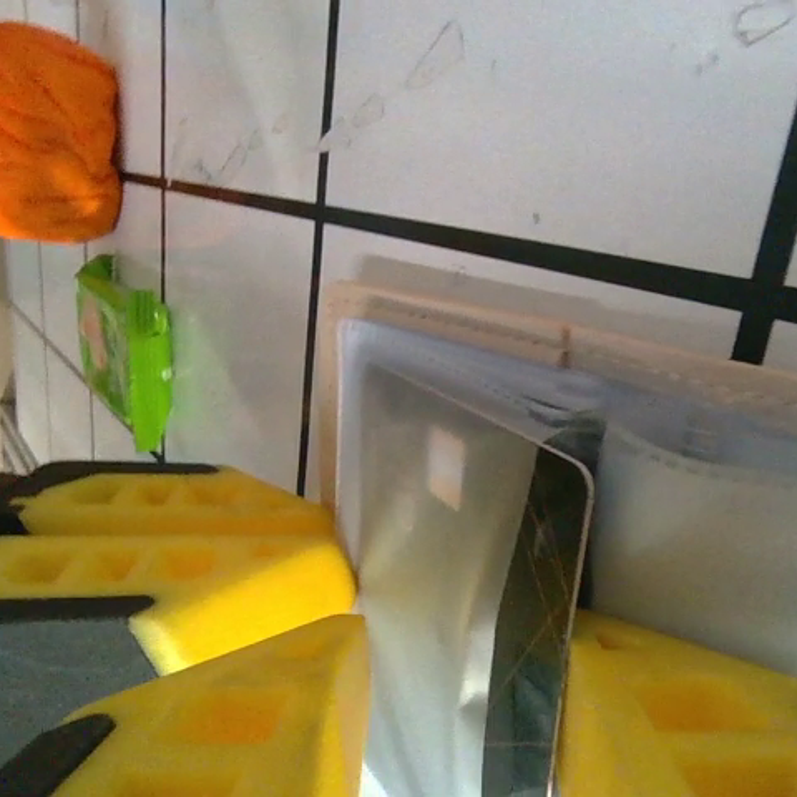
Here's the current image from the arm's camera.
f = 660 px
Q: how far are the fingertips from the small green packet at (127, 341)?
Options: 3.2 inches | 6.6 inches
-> 6.6 inches
